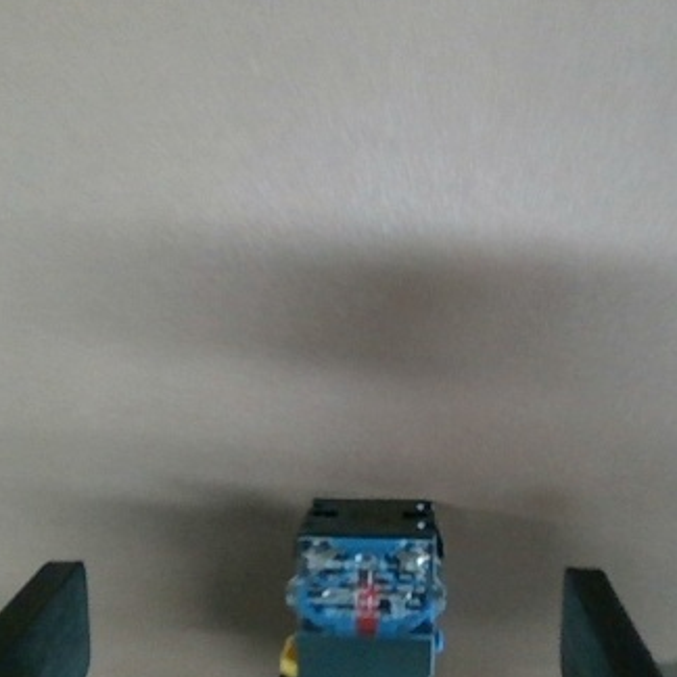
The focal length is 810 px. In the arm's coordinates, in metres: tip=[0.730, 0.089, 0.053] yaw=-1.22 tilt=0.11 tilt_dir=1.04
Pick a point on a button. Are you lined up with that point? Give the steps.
Button: at (364, 594)
Where the gripper would land: (342, 557)
Offset right in the picture ≈ 0.006 m
Offset up in the picture ≈ -0.007 m
Picture right, in the arm's axes = (cos(yaw), sin(yaw)) = (cos(-1.22), sin(-1.22)) = (0.344, -0.939)
Picture up, in the arm's axes = (-sin(yaw), cos(yaw)) = (0.939, 0.344)
Move = offset right × picture right + offset up × picture up = 0.006 × (0.344, -0.939) + (-0.007) × (0.939, 0.344) = (-0.005, -0.008) m
Target = tip + move = (0.730, 0.089) + (-0.005, -0.008) = (0.725, 0.081) m
Distance to move = √((-0.005)² + (-0.008)²) = 0.009 m
Lined up (within 0.02 m)? 0.009 < 0.02, so yes
